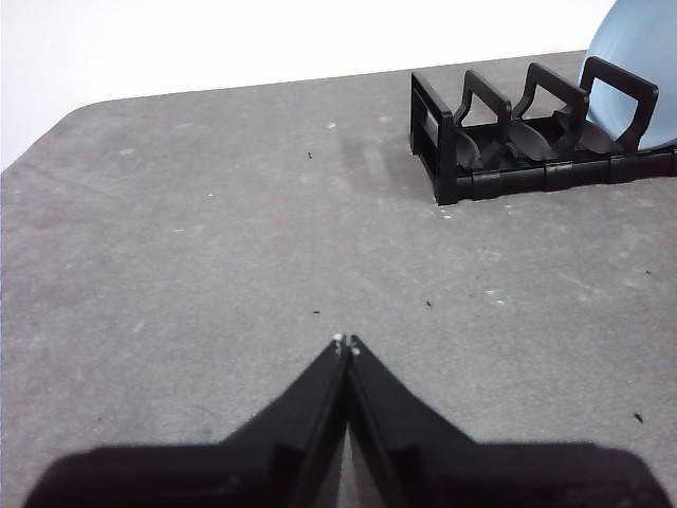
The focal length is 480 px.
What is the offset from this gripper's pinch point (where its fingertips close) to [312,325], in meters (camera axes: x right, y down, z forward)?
(-0.021, 0.018, 0.171)

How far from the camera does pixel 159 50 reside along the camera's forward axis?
0.697 metres

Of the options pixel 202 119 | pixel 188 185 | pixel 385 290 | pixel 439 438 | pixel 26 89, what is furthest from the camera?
pixel 26 89

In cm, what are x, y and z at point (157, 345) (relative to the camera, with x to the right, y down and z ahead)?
(-11.8, 5.6, 30.0)

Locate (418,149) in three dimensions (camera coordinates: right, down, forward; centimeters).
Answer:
(7.3, -10.7, 48.7)

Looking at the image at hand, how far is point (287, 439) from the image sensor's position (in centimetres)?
7.9

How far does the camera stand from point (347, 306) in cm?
31.6

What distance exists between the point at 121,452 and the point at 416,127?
0.457 m

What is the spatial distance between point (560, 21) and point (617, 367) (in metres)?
0.660

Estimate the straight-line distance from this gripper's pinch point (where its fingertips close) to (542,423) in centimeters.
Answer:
15.3

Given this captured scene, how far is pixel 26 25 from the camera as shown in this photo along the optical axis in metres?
0.661

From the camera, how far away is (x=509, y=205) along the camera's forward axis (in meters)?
0.399

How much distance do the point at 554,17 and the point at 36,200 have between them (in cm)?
73.9

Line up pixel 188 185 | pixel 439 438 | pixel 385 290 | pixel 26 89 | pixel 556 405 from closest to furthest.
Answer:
pixel 439 438, pixel 556 405, pixel 385 290, pixel 188 185, pixel 26 89

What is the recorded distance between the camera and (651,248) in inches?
13.38

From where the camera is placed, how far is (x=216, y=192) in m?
0.459

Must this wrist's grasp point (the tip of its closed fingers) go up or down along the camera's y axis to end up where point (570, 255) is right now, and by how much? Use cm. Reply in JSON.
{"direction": "up", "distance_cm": 2.7}

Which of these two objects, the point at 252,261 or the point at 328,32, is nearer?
the point at 252,261

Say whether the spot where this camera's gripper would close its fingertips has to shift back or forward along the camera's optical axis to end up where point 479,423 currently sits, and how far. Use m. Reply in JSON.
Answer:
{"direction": "forward", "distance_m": 0.107}

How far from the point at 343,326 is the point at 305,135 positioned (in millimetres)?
315

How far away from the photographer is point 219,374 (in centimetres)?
27.8

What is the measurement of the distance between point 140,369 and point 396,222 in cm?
21.7

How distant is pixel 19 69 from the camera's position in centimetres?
68.9

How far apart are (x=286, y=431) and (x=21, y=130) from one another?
2.770 feet

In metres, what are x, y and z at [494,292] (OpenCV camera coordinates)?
(0.097, 0.025, 0.316)

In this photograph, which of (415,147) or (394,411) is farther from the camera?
(415,147)

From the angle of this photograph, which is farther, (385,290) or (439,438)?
(385,290)
